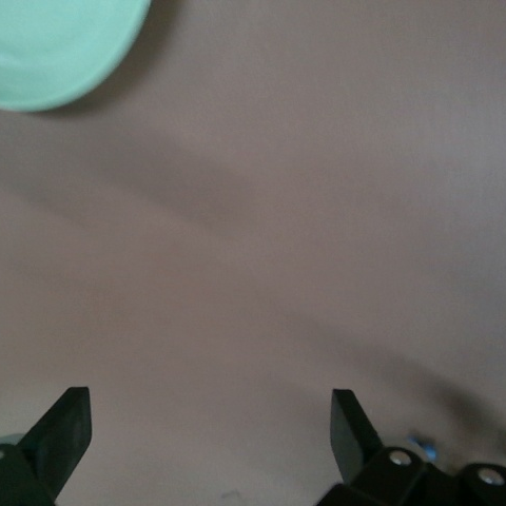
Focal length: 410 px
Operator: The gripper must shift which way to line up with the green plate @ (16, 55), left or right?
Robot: Left.
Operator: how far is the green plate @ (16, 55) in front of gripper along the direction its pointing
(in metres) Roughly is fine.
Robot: 0.12 m.
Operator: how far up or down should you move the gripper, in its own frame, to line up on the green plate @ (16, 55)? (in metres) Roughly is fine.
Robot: Up 0.19 m.
